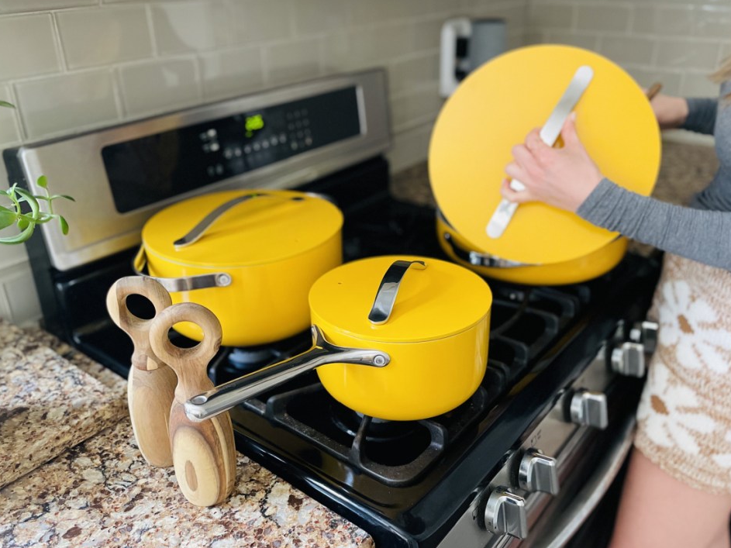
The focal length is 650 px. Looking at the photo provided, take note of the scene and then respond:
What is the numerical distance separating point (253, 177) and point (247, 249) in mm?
337

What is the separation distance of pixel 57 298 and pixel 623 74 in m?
0.84

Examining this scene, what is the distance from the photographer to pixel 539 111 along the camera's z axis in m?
0.95

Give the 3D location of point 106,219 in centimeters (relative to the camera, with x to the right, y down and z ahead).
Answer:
(-36, -7, 91)

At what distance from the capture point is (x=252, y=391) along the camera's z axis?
0.56 metres

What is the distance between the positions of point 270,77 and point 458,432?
74 cm

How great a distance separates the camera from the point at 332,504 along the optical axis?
0.62 m

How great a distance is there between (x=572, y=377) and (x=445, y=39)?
914mm

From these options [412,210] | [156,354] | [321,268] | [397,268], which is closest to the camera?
[156,354]

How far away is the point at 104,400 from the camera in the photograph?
0.75m

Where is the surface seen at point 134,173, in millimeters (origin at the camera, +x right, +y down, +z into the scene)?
(-327, -143, 934)

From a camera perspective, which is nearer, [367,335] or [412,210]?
[367,335]

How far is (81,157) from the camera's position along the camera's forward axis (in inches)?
34.0

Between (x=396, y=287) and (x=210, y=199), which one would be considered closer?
(x=396, y=287)

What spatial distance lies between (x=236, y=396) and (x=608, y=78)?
2.28 feet

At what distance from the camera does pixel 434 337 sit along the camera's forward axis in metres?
0.63

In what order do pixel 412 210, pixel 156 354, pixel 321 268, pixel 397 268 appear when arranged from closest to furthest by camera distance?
pixel 156 354, pixel 397 268, pixel 321 268, pixel 412 210

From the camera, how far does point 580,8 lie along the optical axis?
1680mm

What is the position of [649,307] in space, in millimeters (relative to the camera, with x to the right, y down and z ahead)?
(478, 56, 1091)

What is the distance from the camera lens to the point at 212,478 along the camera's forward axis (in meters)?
0.60

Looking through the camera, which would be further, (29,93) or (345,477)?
(29,93)

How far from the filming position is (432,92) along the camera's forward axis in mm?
1549

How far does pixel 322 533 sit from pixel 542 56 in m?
0.73
